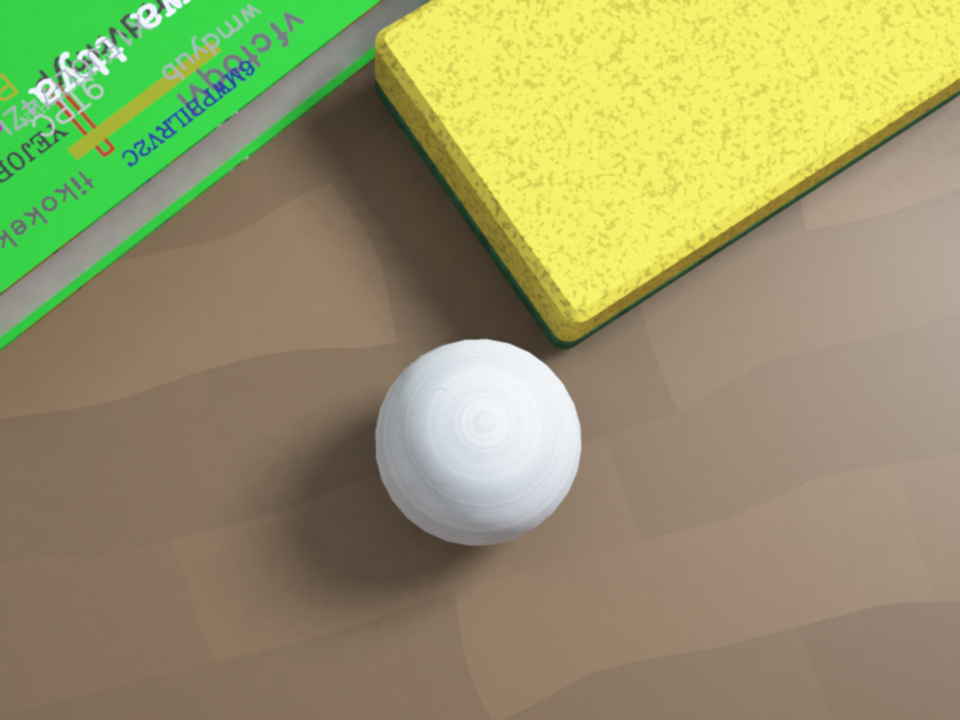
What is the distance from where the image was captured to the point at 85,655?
0.972ft

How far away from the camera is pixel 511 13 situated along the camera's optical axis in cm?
30.7

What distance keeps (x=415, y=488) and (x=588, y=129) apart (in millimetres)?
82

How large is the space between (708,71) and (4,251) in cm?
14.4

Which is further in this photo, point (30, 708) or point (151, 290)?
point (151, 290)

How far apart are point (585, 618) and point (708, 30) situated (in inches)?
4.84

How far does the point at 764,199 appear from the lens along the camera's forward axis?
30.2 cm

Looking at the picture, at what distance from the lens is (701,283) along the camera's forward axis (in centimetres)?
32.3

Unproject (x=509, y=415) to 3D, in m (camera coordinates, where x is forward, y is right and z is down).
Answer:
(0.273, 0.005, 0.010)

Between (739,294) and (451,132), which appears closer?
(451,132)

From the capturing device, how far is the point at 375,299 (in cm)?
31.7

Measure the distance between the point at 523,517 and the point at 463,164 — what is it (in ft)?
0.237

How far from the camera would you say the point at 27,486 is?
30.3 centimetres

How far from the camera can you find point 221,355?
0.312 metres

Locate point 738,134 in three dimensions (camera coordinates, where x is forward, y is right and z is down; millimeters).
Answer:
(304, 52, -46)

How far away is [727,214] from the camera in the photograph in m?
0.300

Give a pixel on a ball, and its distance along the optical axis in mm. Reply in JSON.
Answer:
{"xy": [477, 442], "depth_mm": 271}
